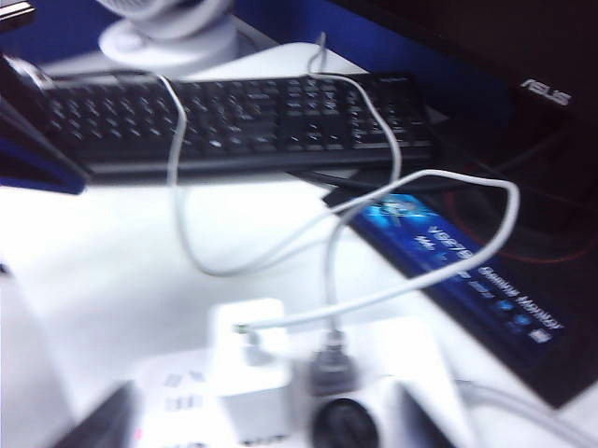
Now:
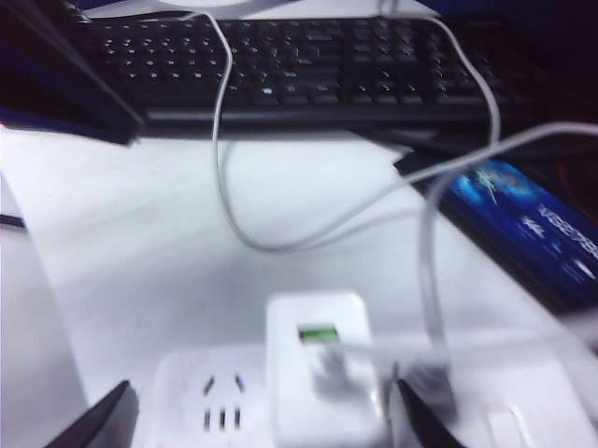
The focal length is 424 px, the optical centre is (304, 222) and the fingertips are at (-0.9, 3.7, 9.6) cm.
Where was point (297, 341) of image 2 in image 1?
[234, 332]
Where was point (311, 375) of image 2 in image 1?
[243, 353]
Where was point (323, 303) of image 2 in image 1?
[252, 306]
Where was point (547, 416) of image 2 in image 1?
[421, 380]
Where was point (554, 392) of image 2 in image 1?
[428, 361]
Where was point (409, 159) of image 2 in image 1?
[334, 194]
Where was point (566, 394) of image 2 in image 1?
[436, 362]
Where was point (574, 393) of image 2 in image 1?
[444, 360]
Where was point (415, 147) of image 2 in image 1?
[338, 184]
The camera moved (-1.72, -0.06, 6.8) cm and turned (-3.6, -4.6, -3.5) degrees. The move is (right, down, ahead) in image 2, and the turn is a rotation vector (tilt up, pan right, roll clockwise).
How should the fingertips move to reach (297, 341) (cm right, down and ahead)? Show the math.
Match in image 1: (234, 332)
Lens distortion: small
With the camera's turn undone = (234, 332) rotated by (3.6, 4.6, 3.5) degrees = (264, 300)
Disparity in y = 300 - 341 = -41 px
Pixels from centre = 300 - 222 = 78 px
Depth = (focal length × move down - pixels from centre × move ahead) / disparity = (424 × (-0.06) - 78 × 6.8) / (-41) = (-25.44 - 530.4) / (-41) = -555.84 / (-41) = 13.6 cm
Right of the camera = (x - centre x) × depth / focal length = (297 - 304) × 13.6 / 424 = -0.2 cm
Down from the camera = (y - centre y) × depth / focal length = (341 - 222) × 13.6 / 424 = 3.8 cm
From the fingertips = (right, down, depth) - fingertips = (-0.2, 3.8, 13.6) - (-0.9, 3.7, 9.6) = (0.7, 0.1, 4.0) cm
Between the fingers? no
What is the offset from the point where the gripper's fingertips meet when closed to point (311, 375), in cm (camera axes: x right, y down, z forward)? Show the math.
Match in image 1: (243, 353)
Lens distortion: small
With the camera's turn undone = (243, 353) rotated by (3.6, 4.6, 3.5) degrees = (271, 321)
Disparity in y = 321 - 375 = -54 px
Pixels from centre = 321 - 222 = 99 px
Depth = (focal length × move down - pixels from centre × move ahead) / disparity = (424 × (-0.06) - 99 × 6.8) / (-54) = (-25.44 - 673.2) / (-54) = -698.64 / (-54) = 12.9 cm
Right of the camera = (x - centre x) × depth / focal length = (311 - 304) × 12.9 / 424 = 0.2 cm
Down from the camera = (y - centre y) × depth / focal length = (375 - 222) × 12.9 / 424 = 4.7 cm
From the fingertips = (right, down, depth) - fingertips = (0.2, 4.7, 12.9) - (-0.9, 3.7, 9.6) = (1.1, 1.0, 3.3) cm
Between the fingers? no
